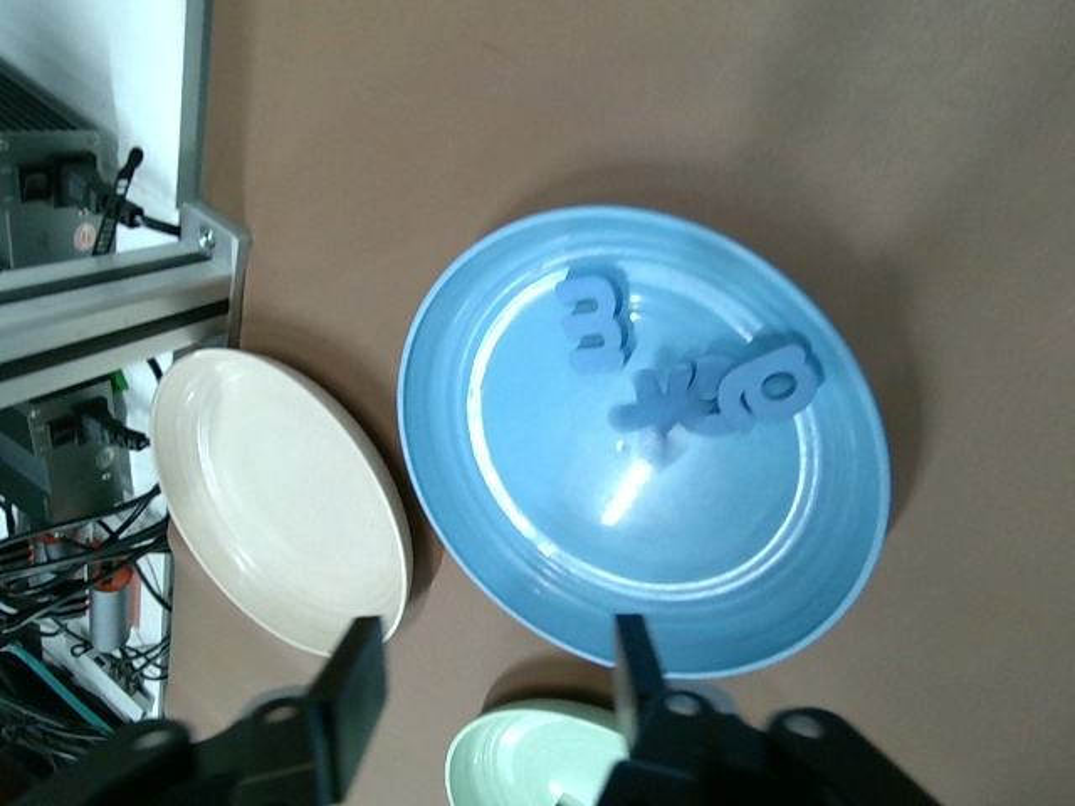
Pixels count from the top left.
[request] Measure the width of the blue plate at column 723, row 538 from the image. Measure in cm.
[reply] Best guess: 19.1cm.
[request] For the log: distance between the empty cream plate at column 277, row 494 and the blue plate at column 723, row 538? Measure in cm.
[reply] Around 26.9cm, point to point.
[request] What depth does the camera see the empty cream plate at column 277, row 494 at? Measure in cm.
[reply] I'd say 39.6cm.
